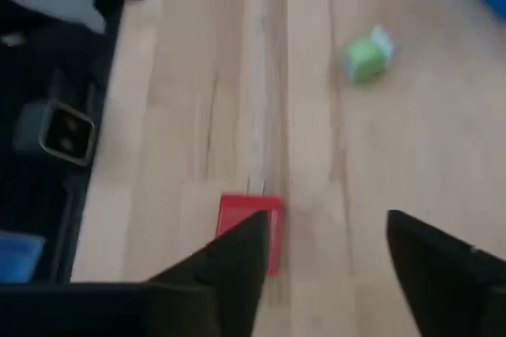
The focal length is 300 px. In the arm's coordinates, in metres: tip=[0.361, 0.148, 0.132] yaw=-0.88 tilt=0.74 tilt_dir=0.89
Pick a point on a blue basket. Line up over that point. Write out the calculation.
Blue basket: at (19, 246)
Where the gripper would land: (343, 253)
Error right in the picture: about -0.280 m
Error up in the picture: about 0.007 m
Picture right, in the arm's axes = (cos(yaw), sin(yaw)) = (cos(-0.88), sin(-0.88)) = (0.637, -0.771)
Picture up, in the arm's axes = (-sin(yaw), cos(yaw)) = (0.771, 0.637)
Move = error right * picture right + error up * picture up = -0.280 * (0.637, -0.771) + 0.007 * (0.771, 0.637) = (-0.173, 0.220) m
New position = tip + move = (0.361, 0.148) + (-0.173, 0.220) = (0.188, 0.368) m
Length of the move = sqrt((-0.173)^2 + 0.220^2) = 0.280 m
Lined up already (within 0.02 m)? 0.280 >= 0.02, so no
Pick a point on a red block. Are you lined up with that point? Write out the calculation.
Red block: at (239, 206)
Where the gripper would land: (343, 253)
Error right in the picture: about -0.072 m
Error up in the picture: about 0.031 m
Picture right, in the arm's axes = (cos(yaw), sin(yaw)) = (cos(-0.88), sin(-0.88)) = (0.637, -0.771)
Picture up, in the arm's axes = (-sin(yaw), cos(yaw)) = (0.771, 0.637)
Move = error right * picture right + error up * picture up = -0.072 * (0.637, -0.771) + 0.031 * (0.771, 0.637) = (-0.022, 0.075) m
New position = tip + move = (0.361, 0.148) + (-0.022, 0.075) = (0.339, 0.223) m
Length of the move = sqrt((-0.022)^2 + 0.075^2) = 0.078 m
Lined up (within 0.02 m)? 0.078 >= 0.02, so no
